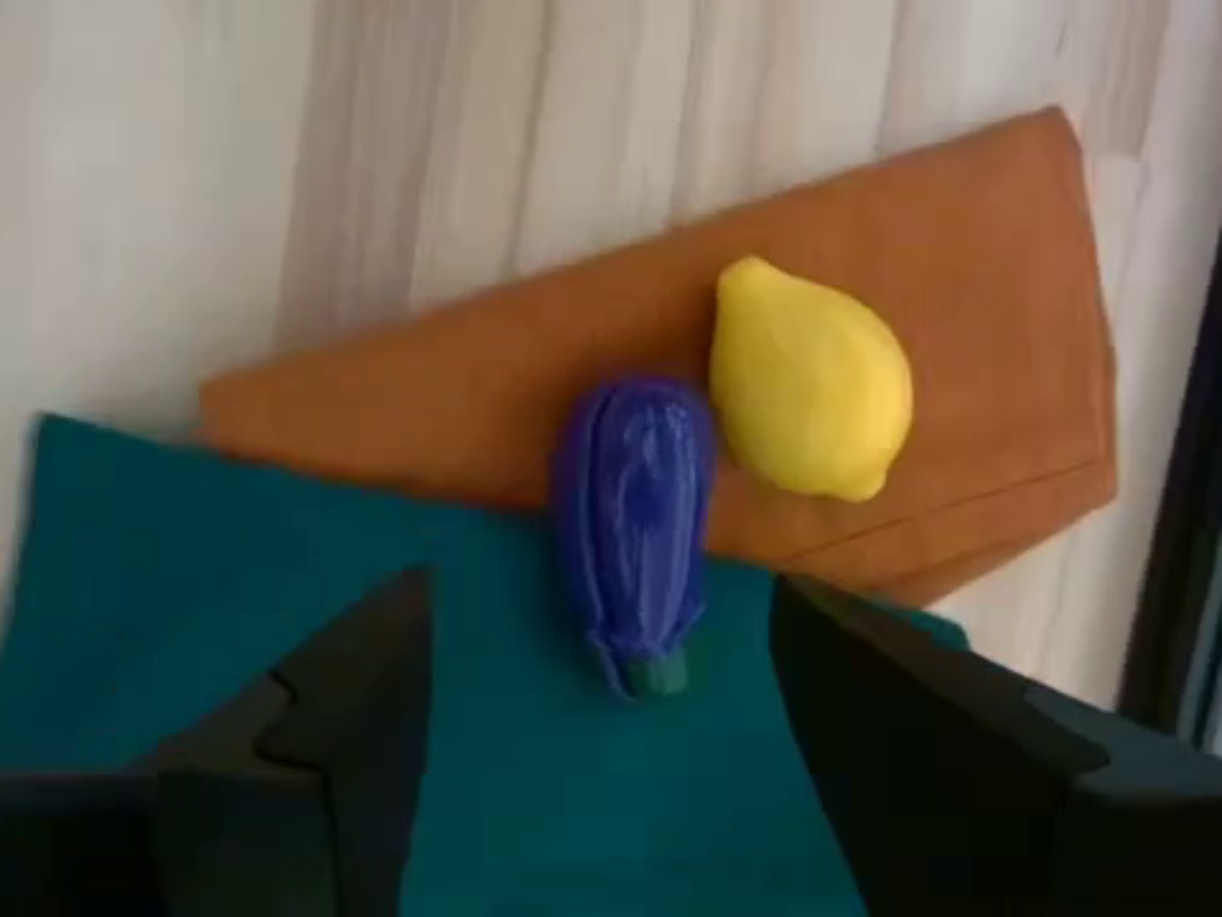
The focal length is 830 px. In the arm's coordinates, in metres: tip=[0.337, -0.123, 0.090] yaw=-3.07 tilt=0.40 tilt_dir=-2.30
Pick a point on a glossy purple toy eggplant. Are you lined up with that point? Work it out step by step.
Glossy purple toy eggplant: pixel (635, 459)
Where the gripper would land: (465, 524)
Error right in the picture ≈ 0.033 m
Error up in the picture ≈ 0.015 m
Picture right, in the arm's axes = (cos(yaw), sin(yaw)) = (cos(-3.07), sin(-3.07)) = (-0.997, -0.072)
Picture up, in the arm's axes = (-sin(yaw), cos(yaw)) = (0.072, -0.997)
Move = error right × picture right + error up × picture up = 0.033 × (-0.997, -0.072) + 0.015 × (0.072, -0.997) = (-0.032, -0.017) m
Target = tip + move = (0.337, -0.123) + (-0.032, -0.017) = (0.305, -0.140) m
Distance to move = √((-0.032)² + (-0.017)²) = 0.036 m
Lined up (within 0.02 m)? 0.036 ≥ 0.02, so no
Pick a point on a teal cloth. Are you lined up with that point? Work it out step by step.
Teal cloth: pixel (612, 806)
Where the gripper would land: (465, 524)
Error right in the picture ≈ 0.038 m
Error up in the picture ≈ -0.072 m
Picture right, in the arm's axes = (cos(yaw), sin(yaw)) = (cos(-3.07), sin(-3.07)) = (-0.997, -0.072)
Picture up, in the arm's axes = (-sin(yaw), cos(yaw)) = (0.072, -0.997)
Move = error right × picture right + error up × picture up = 0.038 × (-0.997, -0.072) + (-0.072) × (0.072, -0.997) = (-0.043, 0.069) m
Target = tip + move = (0.337, -0.123) + (-0.043, 0.069) = (0.294, -0.054) m
Distance to move = √((-0.043)² + 0.069²) = 0.081 m
Lined up (within 0.02 m)? 0.081 ≥ 0.02, so no
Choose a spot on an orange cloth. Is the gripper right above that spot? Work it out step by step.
Orange cloth: pixel (418, 408)
Where the gripper would land: (465, 524)
Error right in the picture ≈ -0.009 m
Error up in the picture ≈ 0.025 m
Picture right, in the arm's axes = (cos(yaw), sin(yaw)) = (cos(-3.07), sin(-3.07)) = (-0.997, -0.072)
Picture up, in the arm's axes = (-sin(yaw), cos(yaw)) = (0.072, -0.997)
Move = error right × picture right + error up × picture up = -0.009 × (-0.997, -0.072) + 0.025 × (0.072, -0.997) = (0.011, -0.024) m
Target = tip + move = (0.337, -0.123) + (0.011, -0.024) = (0.348, -0.147) m
Distance to move = √(0.011² + (-0.024)²) = 0.026 m
Lined up (within 0.02 m)? 0.026 ≥ 0.02, so no
